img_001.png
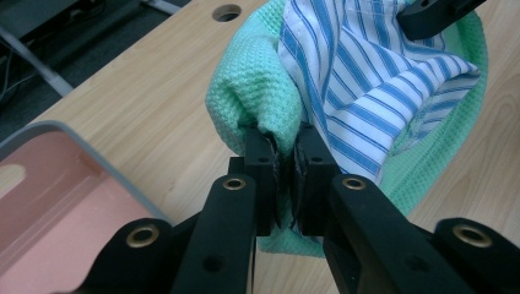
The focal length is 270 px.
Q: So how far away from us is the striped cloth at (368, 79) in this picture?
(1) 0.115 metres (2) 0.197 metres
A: 1
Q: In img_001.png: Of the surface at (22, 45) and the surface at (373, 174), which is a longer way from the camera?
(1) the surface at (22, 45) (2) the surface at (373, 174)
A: 1
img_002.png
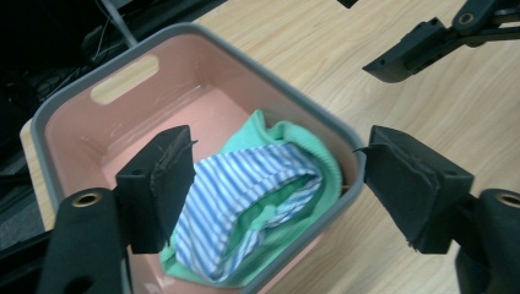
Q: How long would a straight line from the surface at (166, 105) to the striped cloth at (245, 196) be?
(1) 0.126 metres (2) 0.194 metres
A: 2
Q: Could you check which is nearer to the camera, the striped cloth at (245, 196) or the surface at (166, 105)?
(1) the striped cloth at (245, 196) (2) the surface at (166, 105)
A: 1
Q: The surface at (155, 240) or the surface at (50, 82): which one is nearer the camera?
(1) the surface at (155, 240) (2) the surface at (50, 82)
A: 1
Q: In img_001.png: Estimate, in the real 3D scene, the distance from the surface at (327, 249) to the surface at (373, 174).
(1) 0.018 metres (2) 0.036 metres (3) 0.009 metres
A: 2
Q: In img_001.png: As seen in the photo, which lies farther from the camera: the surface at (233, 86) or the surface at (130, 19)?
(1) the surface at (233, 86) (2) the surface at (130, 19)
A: 2
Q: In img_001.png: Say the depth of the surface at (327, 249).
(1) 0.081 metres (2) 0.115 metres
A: 1
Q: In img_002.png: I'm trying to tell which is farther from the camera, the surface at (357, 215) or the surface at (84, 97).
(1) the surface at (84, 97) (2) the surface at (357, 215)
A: 1
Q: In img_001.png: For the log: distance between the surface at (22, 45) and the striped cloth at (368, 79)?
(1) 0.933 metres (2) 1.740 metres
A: 2
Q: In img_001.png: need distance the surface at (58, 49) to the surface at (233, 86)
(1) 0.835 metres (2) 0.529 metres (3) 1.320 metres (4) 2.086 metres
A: 4
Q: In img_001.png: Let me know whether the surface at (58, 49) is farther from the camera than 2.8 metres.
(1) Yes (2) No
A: 2
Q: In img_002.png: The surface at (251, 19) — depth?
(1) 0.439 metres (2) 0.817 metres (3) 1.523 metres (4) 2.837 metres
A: 1
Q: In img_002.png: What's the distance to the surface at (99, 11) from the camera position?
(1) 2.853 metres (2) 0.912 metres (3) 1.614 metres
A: 3
